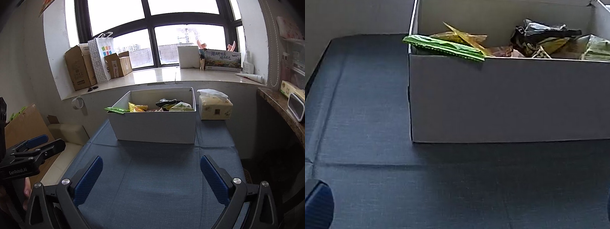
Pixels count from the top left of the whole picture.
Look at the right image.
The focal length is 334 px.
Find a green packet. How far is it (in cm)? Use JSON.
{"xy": [445, 47], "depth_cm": 32.4}
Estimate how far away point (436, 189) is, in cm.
33.5
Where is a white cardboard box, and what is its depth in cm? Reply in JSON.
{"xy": [523, 100], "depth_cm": 36.2}
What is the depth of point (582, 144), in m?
0.408
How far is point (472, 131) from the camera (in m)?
0.383
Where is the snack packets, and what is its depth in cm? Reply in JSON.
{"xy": [534, 46], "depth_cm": 45.3}
